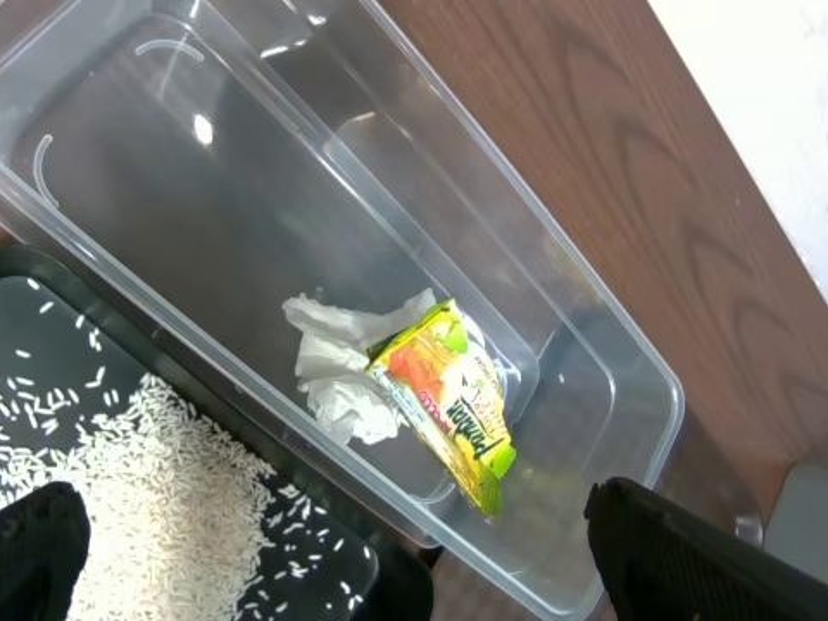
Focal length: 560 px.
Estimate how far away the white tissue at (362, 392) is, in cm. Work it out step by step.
True size ≈ 6.5 cm
Endpoints: (359, 310), (365, 441)
Apparent size = √((365 − 359)² + (441 − 310)²) = 131 px
Depth = focal length × true size ÷ apparent size = 560 × 6.5 ÷ 131 = 27.8 cm
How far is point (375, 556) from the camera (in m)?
0.31
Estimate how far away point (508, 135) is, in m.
0.36
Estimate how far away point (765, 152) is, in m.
0.47
